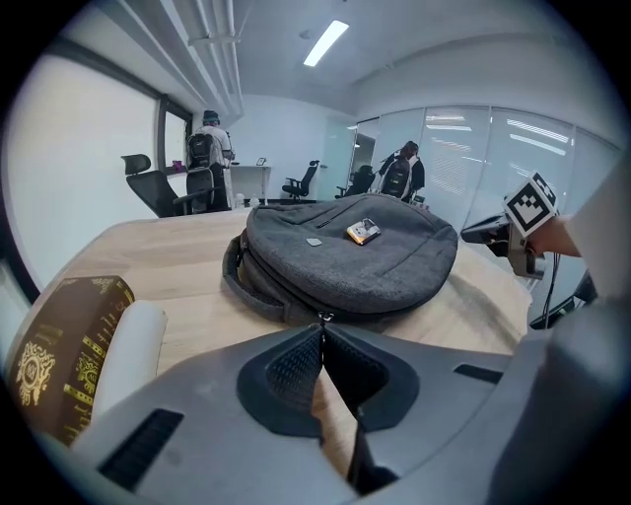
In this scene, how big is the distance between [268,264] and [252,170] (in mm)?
3398

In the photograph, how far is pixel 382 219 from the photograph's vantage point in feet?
0.991

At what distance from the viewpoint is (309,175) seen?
122.57 inches

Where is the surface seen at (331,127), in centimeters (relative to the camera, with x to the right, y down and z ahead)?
(32.3, -295.0, 289.9)

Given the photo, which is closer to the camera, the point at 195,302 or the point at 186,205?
the point at 195,302

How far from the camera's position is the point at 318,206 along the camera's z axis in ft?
1.079

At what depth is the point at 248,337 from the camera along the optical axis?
0.127 meters

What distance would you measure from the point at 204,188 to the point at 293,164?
8.296 feet

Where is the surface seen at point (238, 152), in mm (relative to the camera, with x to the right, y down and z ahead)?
(-1647, -2073, 2517)

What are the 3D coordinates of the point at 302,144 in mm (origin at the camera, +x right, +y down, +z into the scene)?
(-355, -2429, 2902)

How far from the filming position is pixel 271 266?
152 millimetres

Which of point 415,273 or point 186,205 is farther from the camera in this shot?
point 186,205

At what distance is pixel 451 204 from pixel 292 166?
3.112m

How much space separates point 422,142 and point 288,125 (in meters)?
2.631

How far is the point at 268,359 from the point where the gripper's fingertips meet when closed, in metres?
0.062

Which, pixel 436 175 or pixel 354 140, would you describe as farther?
pixel 354 140

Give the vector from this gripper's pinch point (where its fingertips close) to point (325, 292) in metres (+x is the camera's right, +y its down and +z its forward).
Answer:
(-0.001, -0.018, 0.020)

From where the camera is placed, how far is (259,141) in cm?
257.1

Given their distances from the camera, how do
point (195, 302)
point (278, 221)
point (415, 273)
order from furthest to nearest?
point (278, 221)
point (415, 273)
point (195, 302)

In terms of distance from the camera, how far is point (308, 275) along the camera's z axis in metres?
0.136

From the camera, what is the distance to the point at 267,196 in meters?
3.216

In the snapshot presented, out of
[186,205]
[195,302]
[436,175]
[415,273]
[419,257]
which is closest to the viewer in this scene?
[195,302]

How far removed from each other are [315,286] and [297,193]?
11.150 feet

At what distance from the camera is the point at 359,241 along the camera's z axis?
25.9 centimetres

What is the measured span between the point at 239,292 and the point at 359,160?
4098 millimetres

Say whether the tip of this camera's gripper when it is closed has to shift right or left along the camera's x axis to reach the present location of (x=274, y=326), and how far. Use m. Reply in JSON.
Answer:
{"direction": "left", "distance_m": 0.053}

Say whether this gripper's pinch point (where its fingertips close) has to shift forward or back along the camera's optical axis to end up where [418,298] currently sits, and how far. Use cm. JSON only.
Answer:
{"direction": "forward", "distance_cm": 3.2}
